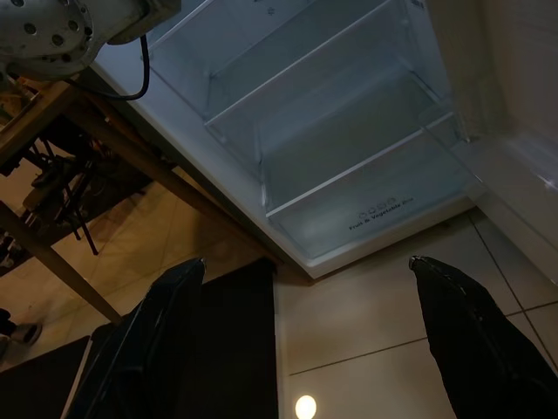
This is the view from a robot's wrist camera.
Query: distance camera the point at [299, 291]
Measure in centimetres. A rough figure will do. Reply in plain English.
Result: Looking through the camera, the point at [299, 291] is about 95 centimetres away.
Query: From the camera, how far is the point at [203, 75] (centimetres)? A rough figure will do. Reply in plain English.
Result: Relative to the camera, the point at [203, 75] sits at a depth of 87 centimetres.
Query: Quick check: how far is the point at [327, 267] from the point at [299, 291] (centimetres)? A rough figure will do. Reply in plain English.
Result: The Euclidean distance from the point at [327, 267] to the point at [299, 291] measures 12 centimetres.
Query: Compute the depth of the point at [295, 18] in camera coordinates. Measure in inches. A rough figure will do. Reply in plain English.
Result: The point at [295, 18] appears at a camera distance of 33 inches.
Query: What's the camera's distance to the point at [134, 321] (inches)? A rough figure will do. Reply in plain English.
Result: The camera is separated from the point at [134, 321] by 3 inches.
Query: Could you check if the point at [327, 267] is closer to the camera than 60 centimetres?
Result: No
